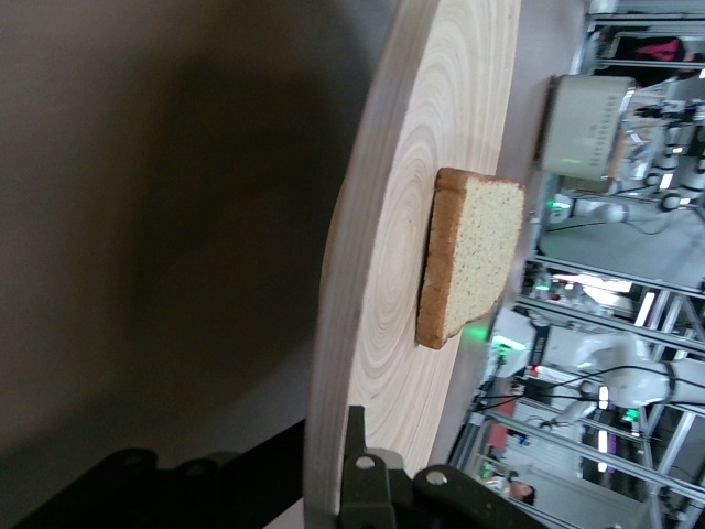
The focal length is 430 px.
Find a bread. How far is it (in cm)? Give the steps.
Position in the image: (479, 254)
Opposite edges: (458, 332), (482, 176)
Span in pixels = √((482 - 458)² + (332 - 176)²) = 158 px
Physical span ≈ 9.6 cm
Depth = focal length · physical span / span in pixels = 430 · 9.6 / 158 = 26.1 cm
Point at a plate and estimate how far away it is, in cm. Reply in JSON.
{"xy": [440, 162], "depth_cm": 22.0}
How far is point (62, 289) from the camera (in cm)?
11.2
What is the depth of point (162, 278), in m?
0.141
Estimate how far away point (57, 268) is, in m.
0.109
